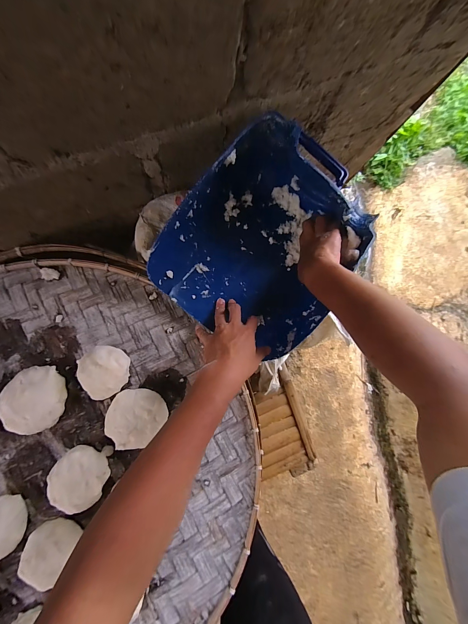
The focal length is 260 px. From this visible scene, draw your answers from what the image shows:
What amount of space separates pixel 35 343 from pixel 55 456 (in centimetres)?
19.7

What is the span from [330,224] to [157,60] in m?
0.34

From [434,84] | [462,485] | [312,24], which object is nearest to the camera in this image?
[462,485]

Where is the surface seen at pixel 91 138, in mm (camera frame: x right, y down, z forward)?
(-188, -230, 337)

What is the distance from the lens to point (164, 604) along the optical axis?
16.01 inches

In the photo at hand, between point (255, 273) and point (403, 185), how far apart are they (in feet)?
4.22

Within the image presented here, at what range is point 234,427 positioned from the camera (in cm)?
46.9

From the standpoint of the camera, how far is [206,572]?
1.385ft

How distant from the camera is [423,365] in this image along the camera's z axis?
23.4cm

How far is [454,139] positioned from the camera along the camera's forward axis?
1381 mm

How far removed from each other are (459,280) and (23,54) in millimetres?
1667

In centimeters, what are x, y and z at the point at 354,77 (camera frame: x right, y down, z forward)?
(20.0, -38.9, 42.4)

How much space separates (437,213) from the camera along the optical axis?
132.2 cm

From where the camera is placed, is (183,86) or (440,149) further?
(440,149)

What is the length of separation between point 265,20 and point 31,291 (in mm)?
543

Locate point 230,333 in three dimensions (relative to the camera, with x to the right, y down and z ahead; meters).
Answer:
(-0.005, 0.034, 0.395)

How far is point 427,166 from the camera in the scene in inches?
52.35

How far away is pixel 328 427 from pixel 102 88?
126.9cm

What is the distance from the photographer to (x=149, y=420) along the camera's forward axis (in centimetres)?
42.0

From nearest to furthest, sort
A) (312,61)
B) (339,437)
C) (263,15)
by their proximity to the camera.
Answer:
(263,15)
(312,61)
(339,437)

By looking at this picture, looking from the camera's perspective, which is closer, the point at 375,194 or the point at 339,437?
the point at 339,437

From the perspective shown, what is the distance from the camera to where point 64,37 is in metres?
0.23
